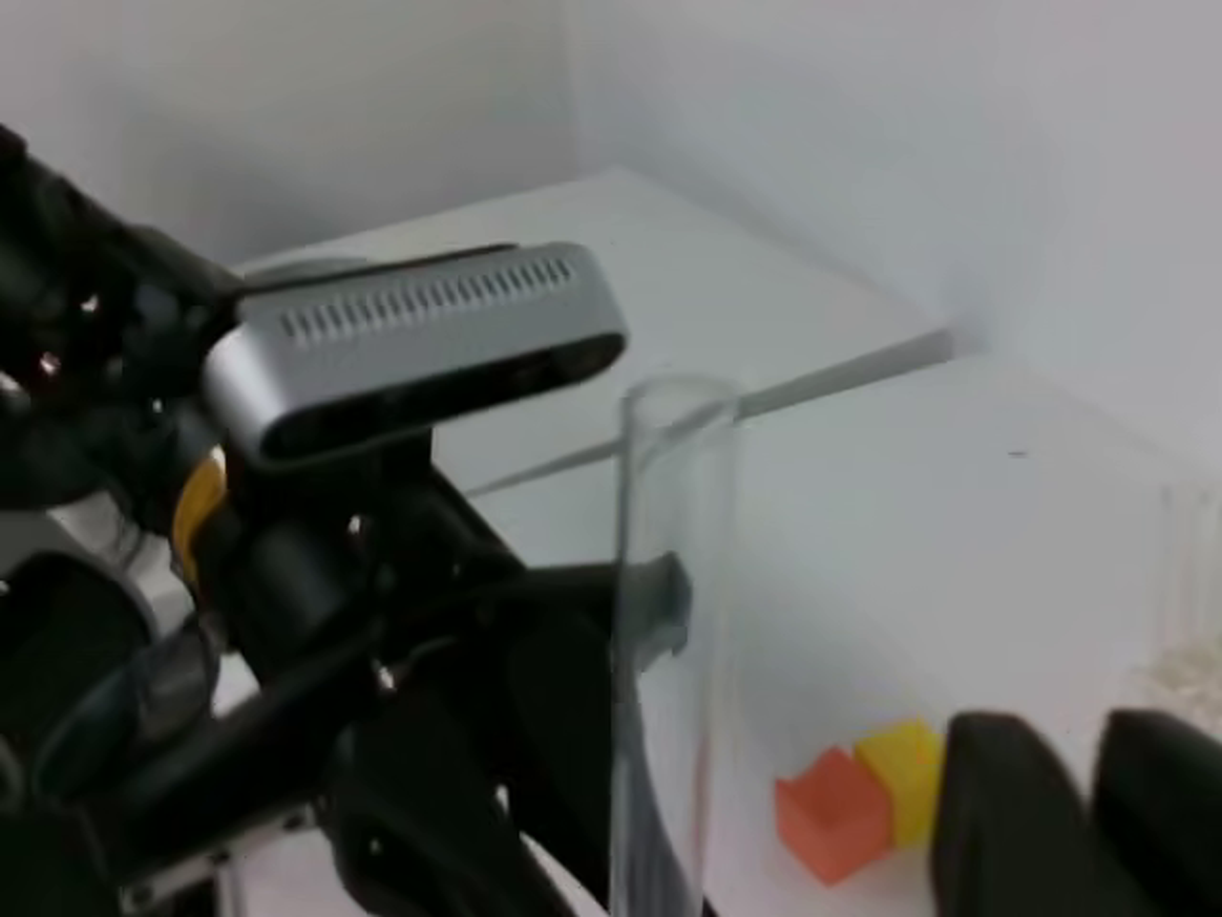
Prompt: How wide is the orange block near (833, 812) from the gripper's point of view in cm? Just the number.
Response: 4.9

